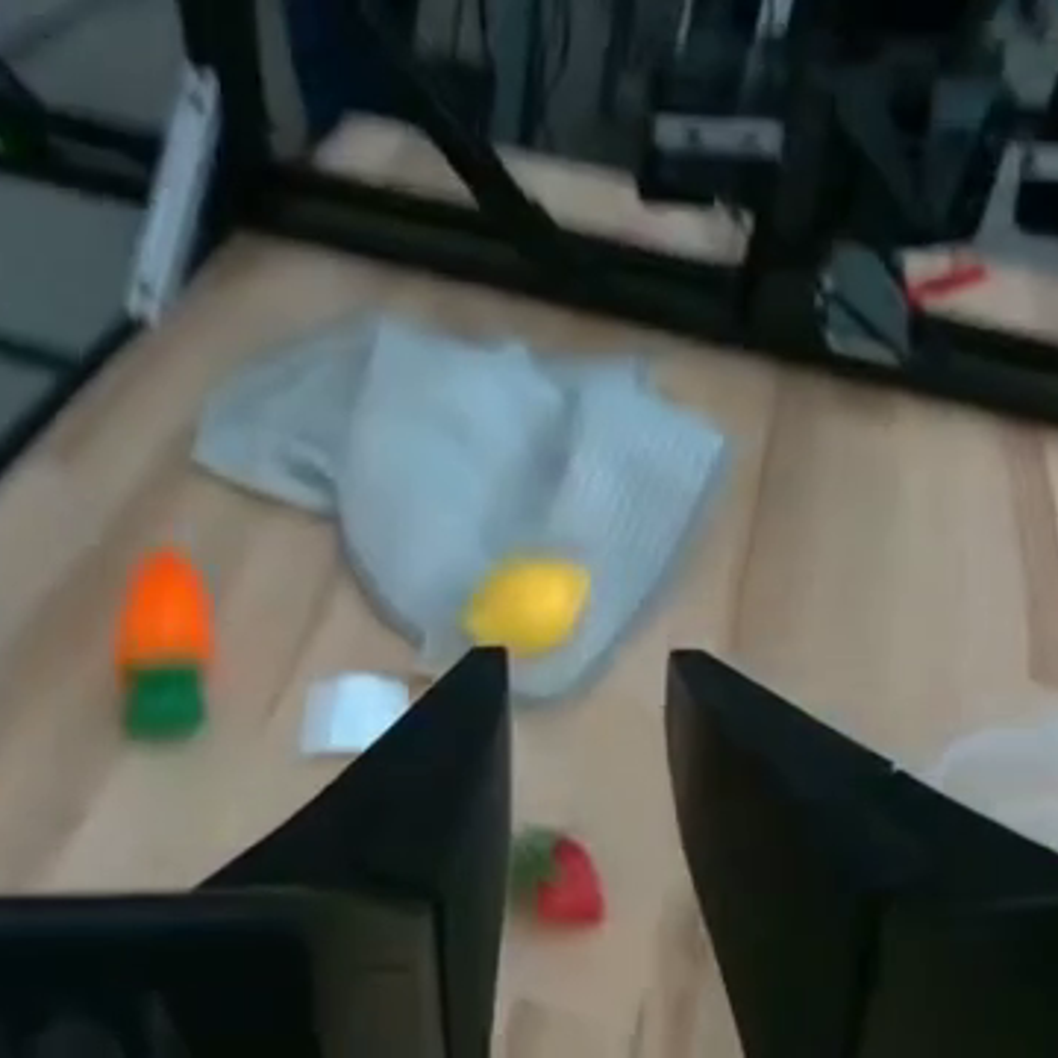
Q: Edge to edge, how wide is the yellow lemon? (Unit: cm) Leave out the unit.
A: 4.8
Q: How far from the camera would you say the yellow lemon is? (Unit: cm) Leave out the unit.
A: 41.7
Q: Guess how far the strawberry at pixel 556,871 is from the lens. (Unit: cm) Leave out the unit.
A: 34.8
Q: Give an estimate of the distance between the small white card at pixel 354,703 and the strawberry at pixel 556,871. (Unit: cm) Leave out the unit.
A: 11.4
